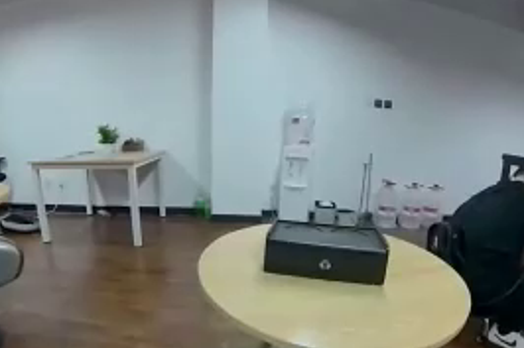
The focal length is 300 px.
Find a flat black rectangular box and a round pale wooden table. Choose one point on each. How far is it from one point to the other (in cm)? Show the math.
Flat black rectangular box: at (327, 254), depth ≈ 54.4 cm
Round pale wooden table: at (284, 305), depth ≈ 46.9 cm
Difference across the image ≈ 11.6 cm
Depth difference = 54.4 - 46.9 = 7.5 cm
Straight-line distance = sqrt(difference across the image^2 + depth difference^2) = sqrt(11.6^2 + 7.5^2) = 13.8 cm
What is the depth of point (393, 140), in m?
3.00
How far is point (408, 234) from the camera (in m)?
2.88
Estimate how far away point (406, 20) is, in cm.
265.1
